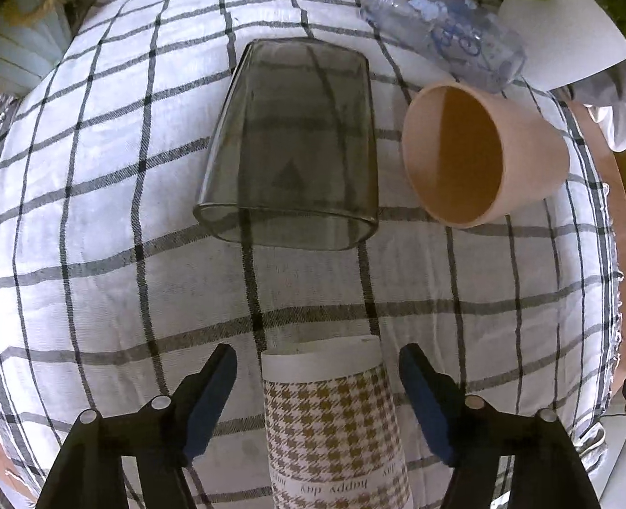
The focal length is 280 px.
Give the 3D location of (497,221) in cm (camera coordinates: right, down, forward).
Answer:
(12.1, -2.4, 15.3)

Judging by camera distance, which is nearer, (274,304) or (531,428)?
(531,428)

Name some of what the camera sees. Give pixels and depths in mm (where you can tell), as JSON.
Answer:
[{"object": "smoky glass cup", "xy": [291, 150]}, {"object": "pink cup", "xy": [478, 150], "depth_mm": 132}, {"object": "houndstooth paper cup", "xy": [336, 438], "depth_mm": 77}]

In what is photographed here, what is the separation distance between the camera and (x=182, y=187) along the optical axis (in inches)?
5.13

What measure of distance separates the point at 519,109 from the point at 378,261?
113mm

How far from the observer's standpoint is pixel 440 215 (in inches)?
5.14

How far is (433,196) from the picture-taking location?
0.451 ft

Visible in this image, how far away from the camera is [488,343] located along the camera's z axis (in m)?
0.14

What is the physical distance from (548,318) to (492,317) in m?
0.07

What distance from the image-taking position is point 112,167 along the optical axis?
0.13 meters

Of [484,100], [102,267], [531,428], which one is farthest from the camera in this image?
[102,267]

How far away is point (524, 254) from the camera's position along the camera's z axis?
0.15 m

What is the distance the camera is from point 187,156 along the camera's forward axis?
13.2 centimetres

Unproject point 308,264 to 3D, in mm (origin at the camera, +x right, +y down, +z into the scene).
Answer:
(-2, 5, 135)

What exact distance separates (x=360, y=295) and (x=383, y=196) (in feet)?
0.18

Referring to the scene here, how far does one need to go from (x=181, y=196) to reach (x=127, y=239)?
3.8 centimetres

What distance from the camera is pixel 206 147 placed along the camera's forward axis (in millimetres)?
134
